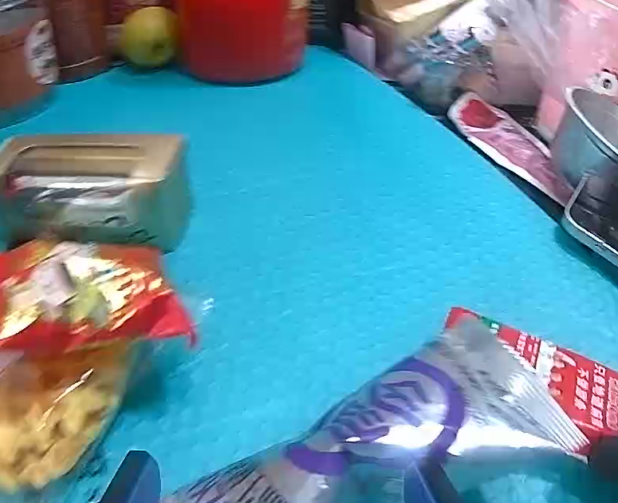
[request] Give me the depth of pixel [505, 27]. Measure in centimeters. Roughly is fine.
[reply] About 31 cm
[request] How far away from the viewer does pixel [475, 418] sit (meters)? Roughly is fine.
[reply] About 0.12 m
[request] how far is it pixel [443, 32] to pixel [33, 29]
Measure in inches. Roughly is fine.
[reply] About 12 in
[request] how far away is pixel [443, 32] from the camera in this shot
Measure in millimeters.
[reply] About 316 mm
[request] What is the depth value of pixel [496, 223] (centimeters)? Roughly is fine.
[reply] About 26 cm
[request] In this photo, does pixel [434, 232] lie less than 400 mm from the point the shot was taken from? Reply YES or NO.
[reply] YES
